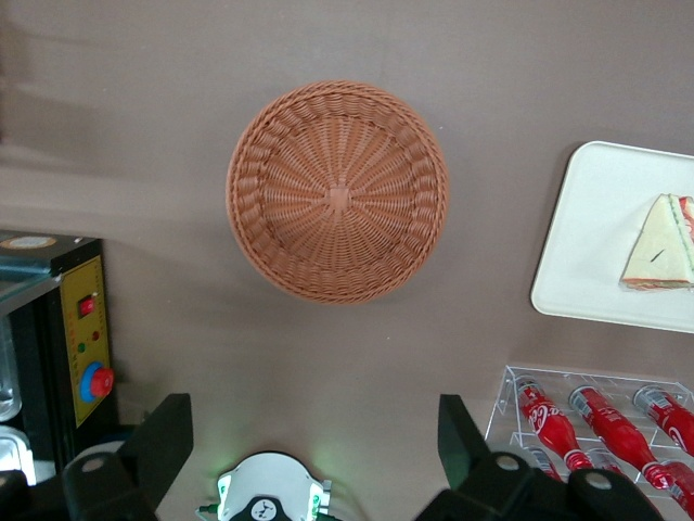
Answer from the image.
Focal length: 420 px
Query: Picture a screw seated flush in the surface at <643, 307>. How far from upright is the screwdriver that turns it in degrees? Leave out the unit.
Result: 1
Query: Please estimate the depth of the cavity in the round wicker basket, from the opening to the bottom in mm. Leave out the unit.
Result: 45
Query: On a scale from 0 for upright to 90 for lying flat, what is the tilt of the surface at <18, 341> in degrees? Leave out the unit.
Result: 88
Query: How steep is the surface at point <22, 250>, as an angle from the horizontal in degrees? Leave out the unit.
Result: 88
